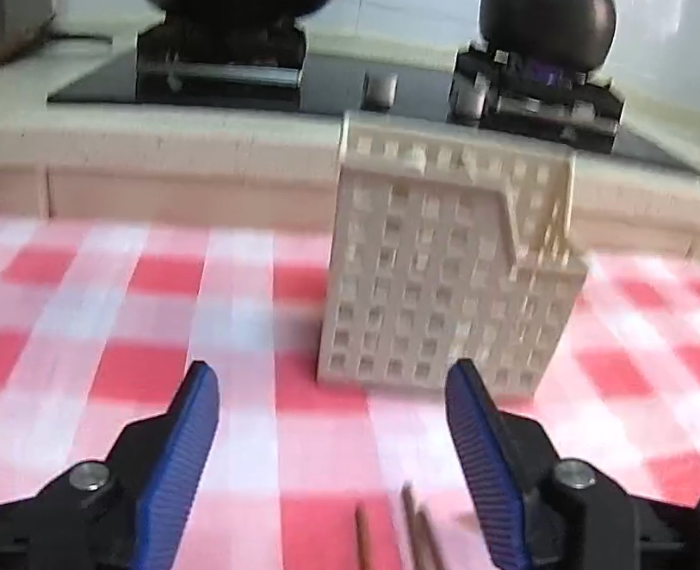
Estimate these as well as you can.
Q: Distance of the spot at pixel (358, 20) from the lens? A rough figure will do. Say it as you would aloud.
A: nine hundred twenty-two millimetres
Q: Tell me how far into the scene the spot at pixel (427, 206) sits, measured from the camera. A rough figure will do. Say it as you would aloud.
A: two hundred fifty-six millimetres
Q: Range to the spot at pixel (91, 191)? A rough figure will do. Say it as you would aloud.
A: four hundred forty-four millimetres
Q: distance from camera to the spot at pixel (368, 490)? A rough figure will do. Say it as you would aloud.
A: two hundred sixty-three millimetres
